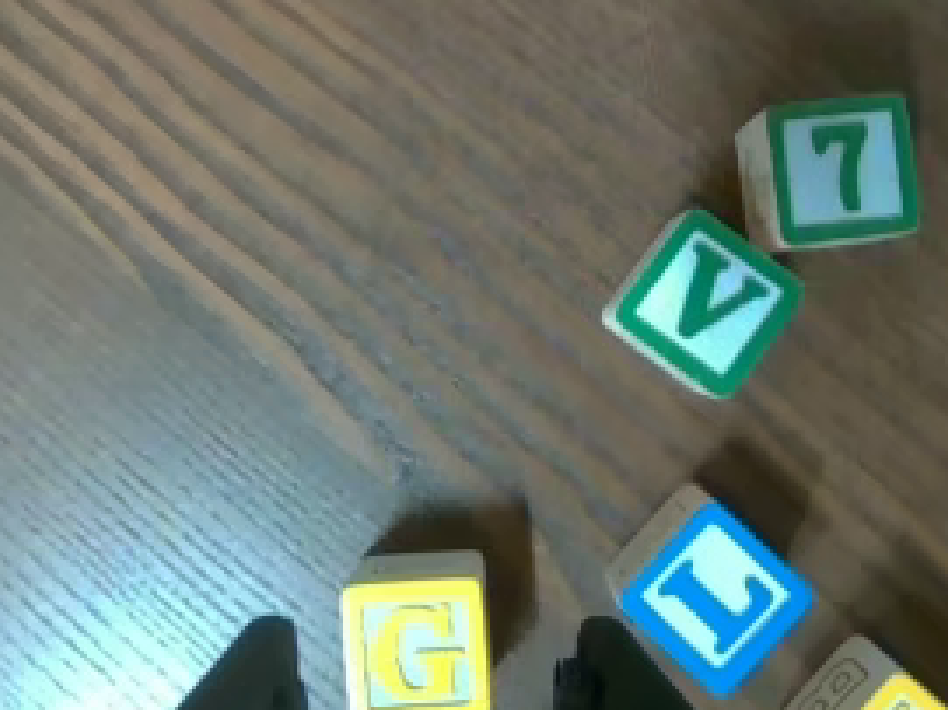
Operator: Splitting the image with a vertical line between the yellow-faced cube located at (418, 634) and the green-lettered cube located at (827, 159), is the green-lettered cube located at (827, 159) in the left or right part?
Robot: right
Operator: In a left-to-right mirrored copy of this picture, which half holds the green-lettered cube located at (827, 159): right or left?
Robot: left
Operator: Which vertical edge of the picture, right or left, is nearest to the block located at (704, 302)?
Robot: right
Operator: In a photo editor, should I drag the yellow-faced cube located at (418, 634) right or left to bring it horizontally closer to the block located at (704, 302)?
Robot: right
